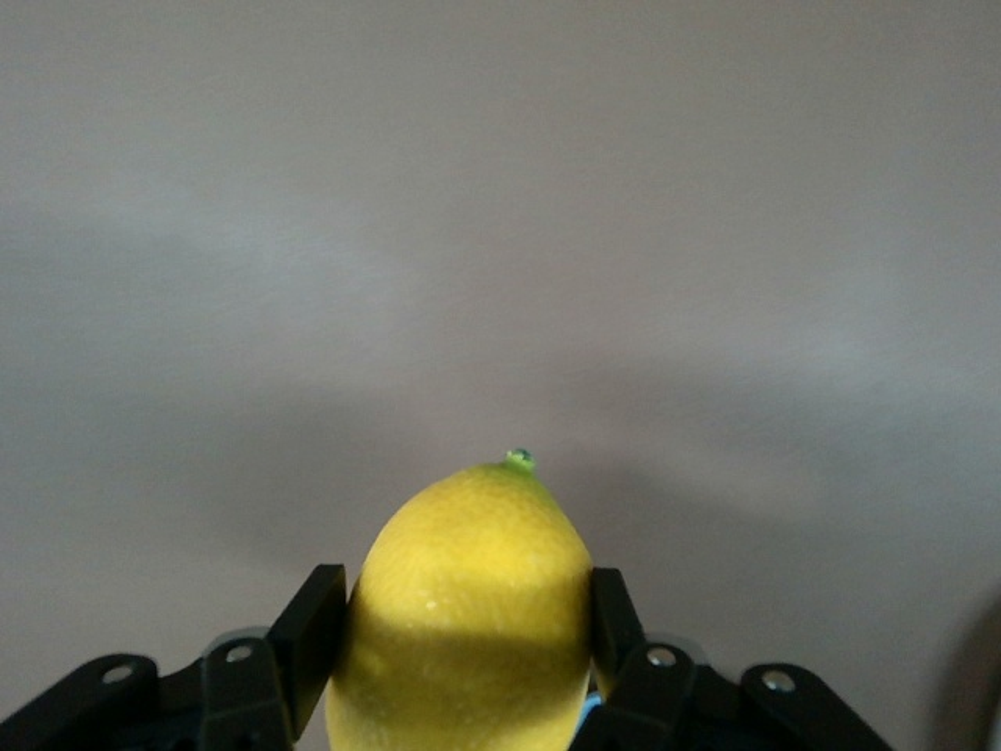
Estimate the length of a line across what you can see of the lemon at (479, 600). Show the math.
True size ≈ 5.4 cm
Edges: (351, 600), (587, 600)
Apparent size = 587 − 351 = 236 px
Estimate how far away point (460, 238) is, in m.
0.27
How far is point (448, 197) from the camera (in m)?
0.27
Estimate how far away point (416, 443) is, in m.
0.28
